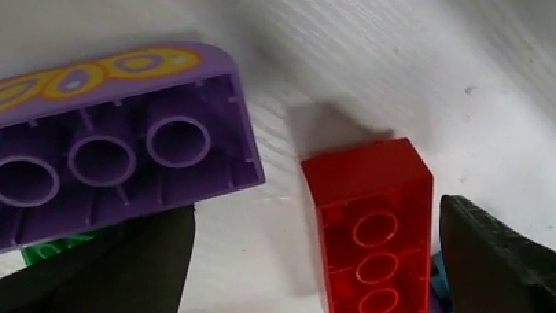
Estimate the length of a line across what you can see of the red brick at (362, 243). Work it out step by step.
Physical size ≈ 3.1 cm
Opposite edges: (320, 251), (430, 232)
Apparent size = √((430 − 320)² + (251 − 232)²) = 112 px
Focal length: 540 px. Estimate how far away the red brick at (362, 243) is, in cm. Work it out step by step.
Depth = focal length × physical size ÷ apparent size = 540 × 3.1 ÷ 112 = 14.9 cm
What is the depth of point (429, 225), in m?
0.149
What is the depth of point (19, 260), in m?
0.148
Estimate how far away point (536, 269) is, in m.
0.089
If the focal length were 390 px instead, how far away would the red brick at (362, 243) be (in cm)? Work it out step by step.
Depth = focal length × physical size ÷ apparent size = 390 × 3.1 ÷ 112 = 10.8 cm
